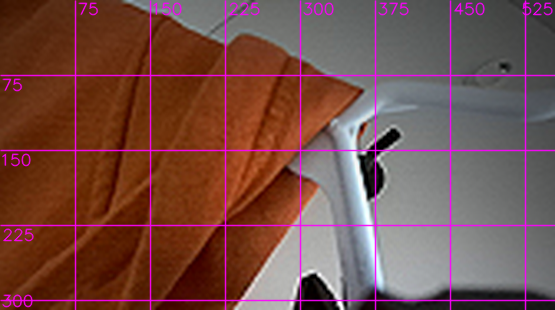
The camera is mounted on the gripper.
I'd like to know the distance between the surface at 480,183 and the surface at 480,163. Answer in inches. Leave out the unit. 0.7
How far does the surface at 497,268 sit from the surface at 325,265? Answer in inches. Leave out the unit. 5.8
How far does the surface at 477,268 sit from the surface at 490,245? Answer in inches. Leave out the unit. 0.9
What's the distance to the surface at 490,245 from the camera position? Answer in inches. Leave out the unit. 10.2
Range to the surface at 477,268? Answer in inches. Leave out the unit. 10.1
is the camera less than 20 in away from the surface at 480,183 Yes.
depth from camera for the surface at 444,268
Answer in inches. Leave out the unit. 10.1
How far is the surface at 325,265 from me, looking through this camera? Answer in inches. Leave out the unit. 10.6
